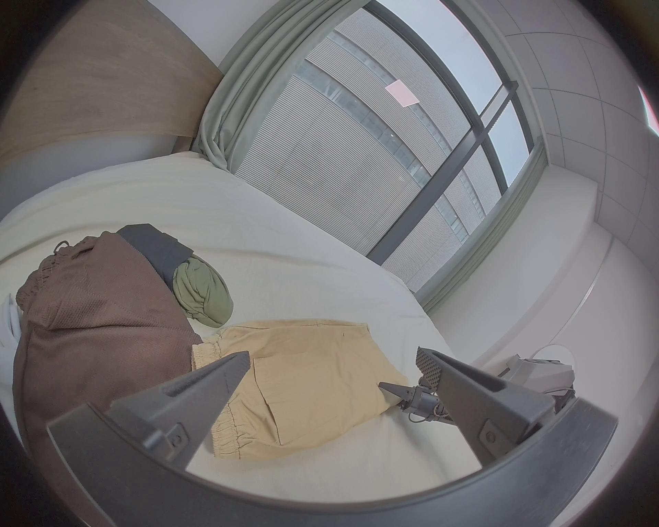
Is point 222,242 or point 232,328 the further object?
point 222,242

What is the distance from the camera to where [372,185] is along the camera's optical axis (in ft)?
4.176

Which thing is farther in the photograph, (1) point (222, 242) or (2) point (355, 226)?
(2) point (355, 226)

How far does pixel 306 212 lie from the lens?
127.3cm

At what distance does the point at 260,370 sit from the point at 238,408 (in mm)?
66

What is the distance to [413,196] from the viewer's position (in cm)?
139.9

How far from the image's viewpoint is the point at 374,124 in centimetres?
101.9

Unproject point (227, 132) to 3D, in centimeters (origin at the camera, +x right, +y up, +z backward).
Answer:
(-54.5, 70.9, -74.0)

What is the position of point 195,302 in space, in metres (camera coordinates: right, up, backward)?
(-0.213, -0.061, -0.240)

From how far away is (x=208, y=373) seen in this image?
59 millimetres

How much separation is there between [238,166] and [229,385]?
3.955 ft

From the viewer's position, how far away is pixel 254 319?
0.321 metres

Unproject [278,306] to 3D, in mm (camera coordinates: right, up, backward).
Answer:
(-116, -95, -391)

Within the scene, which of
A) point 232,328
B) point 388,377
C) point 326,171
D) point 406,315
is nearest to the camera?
point 232,328

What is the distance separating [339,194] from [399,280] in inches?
36.55

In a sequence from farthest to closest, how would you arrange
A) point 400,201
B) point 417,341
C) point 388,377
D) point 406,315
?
point 400,201 > point 406,315 > point 417,341 > point 388,377

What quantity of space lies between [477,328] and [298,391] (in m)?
2.142

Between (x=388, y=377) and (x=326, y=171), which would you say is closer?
(x=388, y=377)

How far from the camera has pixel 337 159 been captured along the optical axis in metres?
1.112

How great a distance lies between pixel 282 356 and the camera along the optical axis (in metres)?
0.263

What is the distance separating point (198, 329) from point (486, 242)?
2340mm

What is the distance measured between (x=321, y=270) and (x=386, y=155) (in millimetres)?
1067

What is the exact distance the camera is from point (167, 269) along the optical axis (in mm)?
219
